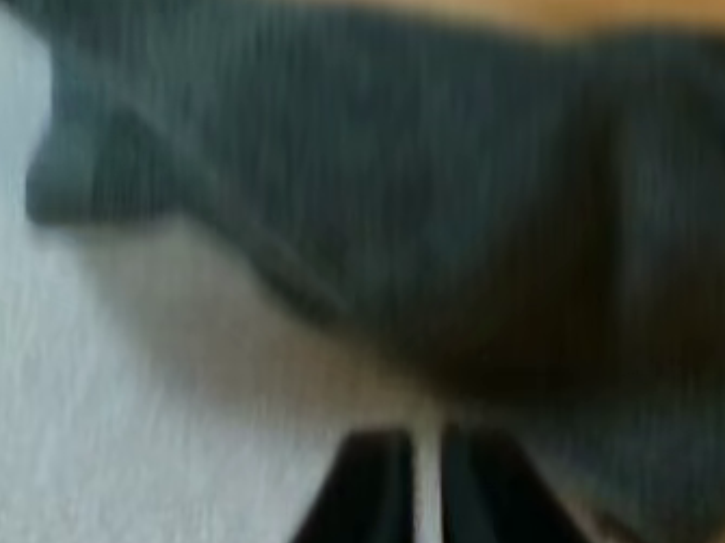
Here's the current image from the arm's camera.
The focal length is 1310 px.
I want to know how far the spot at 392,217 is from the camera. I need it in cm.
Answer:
33.3 cm.
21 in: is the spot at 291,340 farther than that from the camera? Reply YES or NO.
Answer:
NO.
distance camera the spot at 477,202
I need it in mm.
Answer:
333 mm.
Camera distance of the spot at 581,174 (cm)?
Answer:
33.9 cm.
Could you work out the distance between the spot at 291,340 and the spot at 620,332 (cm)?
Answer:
9.1 cm.
